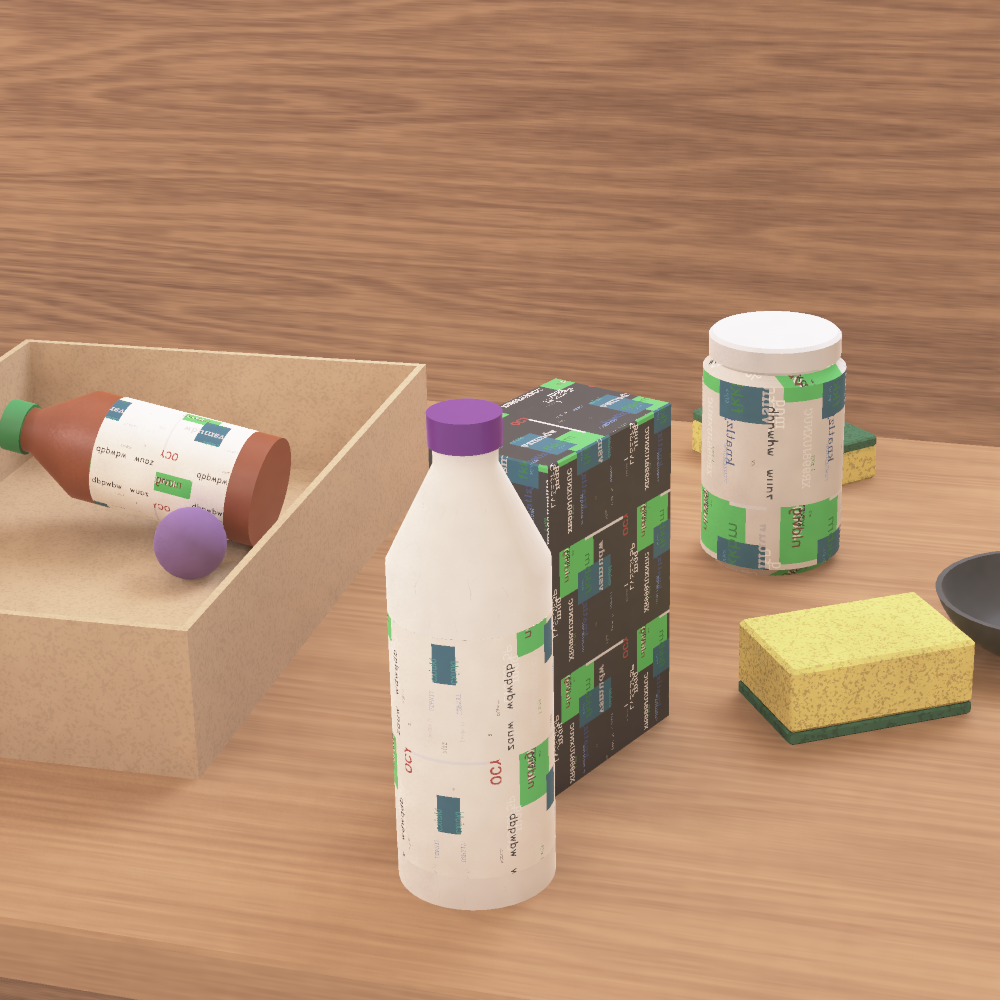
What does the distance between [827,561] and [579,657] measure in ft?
0.95

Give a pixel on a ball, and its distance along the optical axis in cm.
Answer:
(190,543), 120.5 cm

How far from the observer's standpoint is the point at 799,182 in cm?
153.2

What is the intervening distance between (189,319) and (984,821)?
0.90m

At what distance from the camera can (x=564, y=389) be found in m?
1.03

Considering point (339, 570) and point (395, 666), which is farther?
point (339, 570)

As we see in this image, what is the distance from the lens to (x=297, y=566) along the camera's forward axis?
44.79 inches

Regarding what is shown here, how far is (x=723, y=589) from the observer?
1.21m

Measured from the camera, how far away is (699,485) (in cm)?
135.0

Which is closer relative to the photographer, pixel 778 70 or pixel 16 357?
pixel 16 357

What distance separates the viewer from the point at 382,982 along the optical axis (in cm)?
87.5

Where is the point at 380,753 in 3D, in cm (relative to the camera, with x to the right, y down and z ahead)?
(-5.6, 11.8, 104.5)

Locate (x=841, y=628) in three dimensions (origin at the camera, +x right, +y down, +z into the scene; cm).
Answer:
(16.3, 6.1, 107.0)

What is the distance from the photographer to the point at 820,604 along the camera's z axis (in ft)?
3.90

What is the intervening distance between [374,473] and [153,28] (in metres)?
0.53

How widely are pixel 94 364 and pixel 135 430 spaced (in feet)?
0.51

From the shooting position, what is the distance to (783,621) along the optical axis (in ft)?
3.54

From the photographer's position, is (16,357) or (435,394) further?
(435,394)
